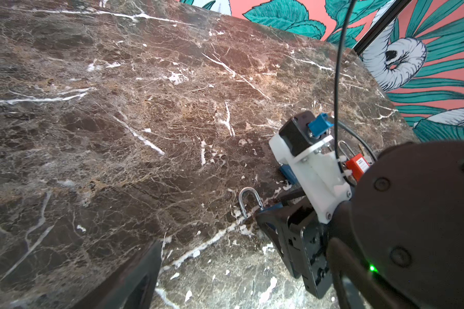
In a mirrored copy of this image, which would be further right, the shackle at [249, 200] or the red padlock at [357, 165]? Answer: the shackle
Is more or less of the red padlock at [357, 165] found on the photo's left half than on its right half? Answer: less
